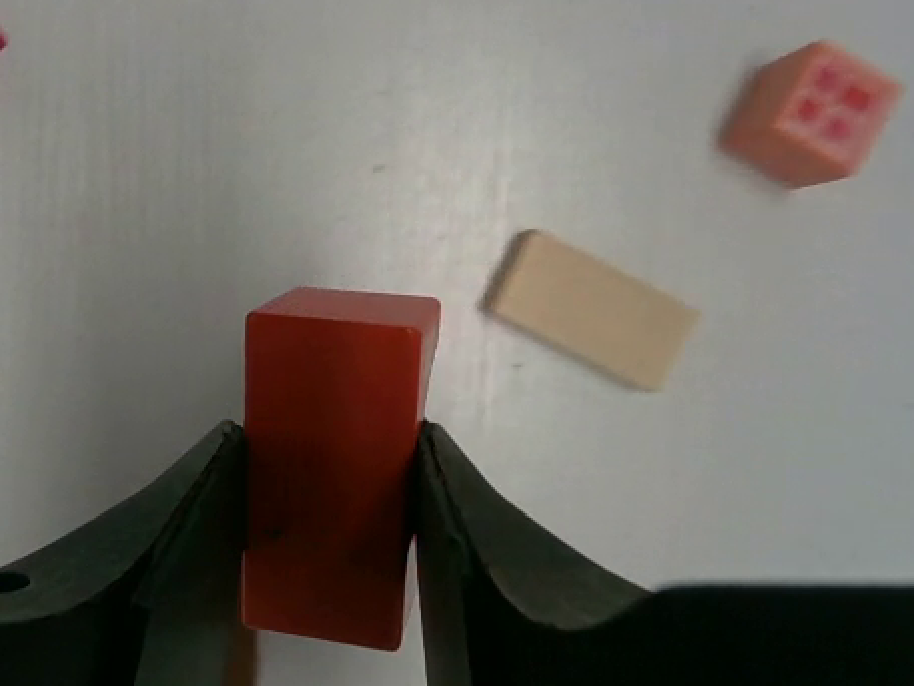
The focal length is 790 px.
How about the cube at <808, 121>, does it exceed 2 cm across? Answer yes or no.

yes

